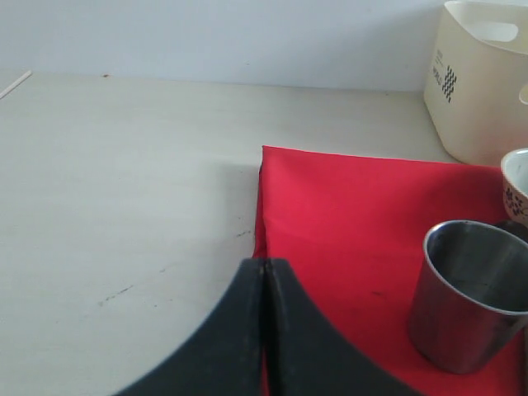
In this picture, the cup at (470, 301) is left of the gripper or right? right
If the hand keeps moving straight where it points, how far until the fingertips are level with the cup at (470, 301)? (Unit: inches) about 3.6 inches
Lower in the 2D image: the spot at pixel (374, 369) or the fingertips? the spot at pixel (374, 369)
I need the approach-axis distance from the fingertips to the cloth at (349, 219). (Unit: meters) about 0.250 meters
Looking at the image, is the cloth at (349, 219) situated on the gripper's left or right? right
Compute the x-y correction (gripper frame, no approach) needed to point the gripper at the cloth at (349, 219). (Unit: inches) 3.2 inches to the right and 3.9 inches down
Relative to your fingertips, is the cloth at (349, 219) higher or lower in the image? higher
